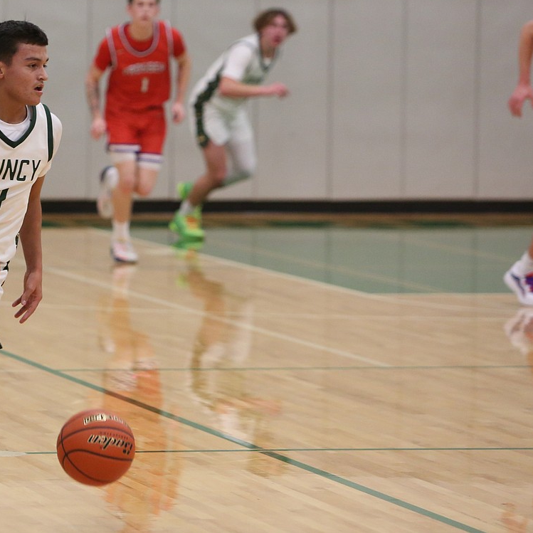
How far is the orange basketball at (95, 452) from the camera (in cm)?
834.4
